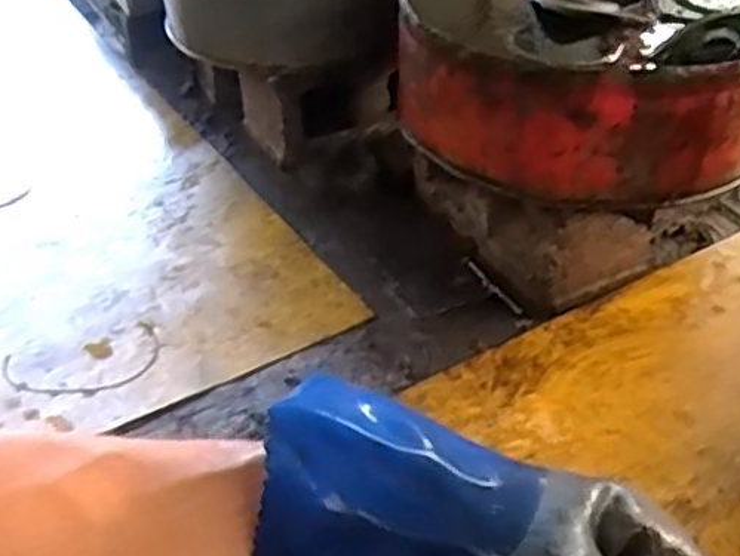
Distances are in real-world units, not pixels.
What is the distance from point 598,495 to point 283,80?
1155 mm

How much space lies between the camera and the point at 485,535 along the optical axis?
1.103 feet

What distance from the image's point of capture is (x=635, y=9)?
3.810 ft

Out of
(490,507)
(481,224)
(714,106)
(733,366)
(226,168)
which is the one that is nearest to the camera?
(490,507)

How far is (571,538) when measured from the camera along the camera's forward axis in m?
0.331

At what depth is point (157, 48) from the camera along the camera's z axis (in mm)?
1593

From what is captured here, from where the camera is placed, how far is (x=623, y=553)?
1.133 ft

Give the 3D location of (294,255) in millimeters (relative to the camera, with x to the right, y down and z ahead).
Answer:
(-114, -34, 1310)

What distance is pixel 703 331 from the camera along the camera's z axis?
3.887 feet

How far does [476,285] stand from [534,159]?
0.781 ft

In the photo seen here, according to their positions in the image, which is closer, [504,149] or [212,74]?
[504,149]

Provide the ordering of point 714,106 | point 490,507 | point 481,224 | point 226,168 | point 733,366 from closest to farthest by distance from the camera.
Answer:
point 490,507, point 714,106, point 733,366, point 481,224, point 226,168

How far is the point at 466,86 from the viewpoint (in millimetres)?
1084

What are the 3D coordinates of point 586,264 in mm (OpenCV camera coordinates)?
(299, -18, 1197)

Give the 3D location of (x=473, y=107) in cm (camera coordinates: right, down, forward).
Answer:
(13.1, -21.6, 109.9)

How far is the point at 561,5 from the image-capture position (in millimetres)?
1159

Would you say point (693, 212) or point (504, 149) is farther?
point (693, 212)

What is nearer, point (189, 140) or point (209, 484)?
point (209, 484)

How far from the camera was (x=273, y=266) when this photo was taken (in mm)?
1291

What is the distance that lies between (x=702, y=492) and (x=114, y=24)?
1382 millimetres

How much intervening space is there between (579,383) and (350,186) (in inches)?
21.90

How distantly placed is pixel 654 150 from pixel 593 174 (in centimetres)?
7.5

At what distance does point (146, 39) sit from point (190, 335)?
695mm
